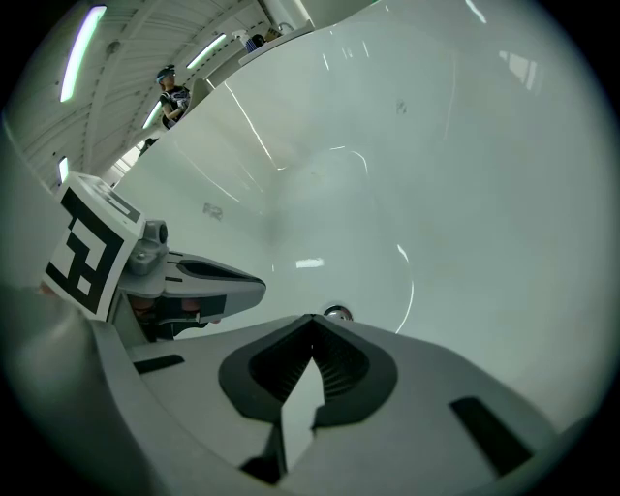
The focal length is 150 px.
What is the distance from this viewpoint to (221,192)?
41.7 centimetres

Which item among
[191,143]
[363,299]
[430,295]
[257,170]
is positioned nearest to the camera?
[430,295]

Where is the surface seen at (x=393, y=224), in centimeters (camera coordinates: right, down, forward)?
(19.0, -5.1, 31.2)

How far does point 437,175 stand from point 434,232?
0.119 meters

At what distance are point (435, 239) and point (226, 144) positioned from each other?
29.99 inches

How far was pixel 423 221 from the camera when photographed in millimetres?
265

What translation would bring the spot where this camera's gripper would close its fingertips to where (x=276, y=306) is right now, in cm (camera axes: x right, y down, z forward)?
(-8.5, 10.6, 25.9)

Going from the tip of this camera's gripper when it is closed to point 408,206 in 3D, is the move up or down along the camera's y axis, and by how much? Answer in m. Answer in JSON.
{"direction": "up", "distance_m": 0.144}

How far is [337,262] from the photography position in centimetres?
35.2

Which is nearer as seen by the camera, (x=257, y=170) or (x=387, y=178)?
(x=387, y=178)

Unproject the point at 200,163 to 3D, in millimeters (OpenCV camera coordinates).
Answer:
(-361, -270, 370)

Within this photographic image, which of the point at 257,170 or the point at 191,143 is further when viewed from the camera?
the point at 257,170

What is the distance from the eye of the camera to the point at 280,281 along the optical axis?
398 millimetres

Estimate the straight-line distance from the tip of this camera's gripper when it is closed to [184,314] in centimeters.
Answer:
9.8

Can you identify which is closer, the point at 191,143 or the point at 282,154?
the point at 191,143

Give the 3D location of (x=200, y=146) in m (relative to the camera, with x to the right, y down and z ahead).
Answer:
(-0.389, -0.348, 0.379)

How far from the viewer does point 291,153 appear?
25.29 inches

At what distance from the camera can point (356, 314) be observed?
279 millimetres

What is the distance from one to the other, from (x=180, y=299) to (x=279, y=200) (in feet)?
1.795

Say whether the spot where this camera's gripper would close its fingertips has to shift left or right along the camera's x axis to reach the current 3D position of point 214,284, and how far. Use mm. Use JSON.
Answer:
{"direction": "left", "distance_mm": 78}

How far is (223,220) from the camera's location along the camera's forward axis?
39.0cm

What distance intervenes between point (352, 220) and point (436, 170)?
234mm

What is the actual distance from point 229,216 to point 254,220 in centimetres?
9.5

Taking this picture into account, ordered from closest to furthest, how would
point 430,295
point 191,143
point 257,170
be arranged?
point 430,295 → point 191,143 → point 257,170

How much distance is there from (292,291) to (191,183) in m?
0.418

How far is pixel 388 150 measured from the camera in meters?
0.340

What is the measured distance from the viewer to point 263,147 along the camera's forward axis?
1.969ft
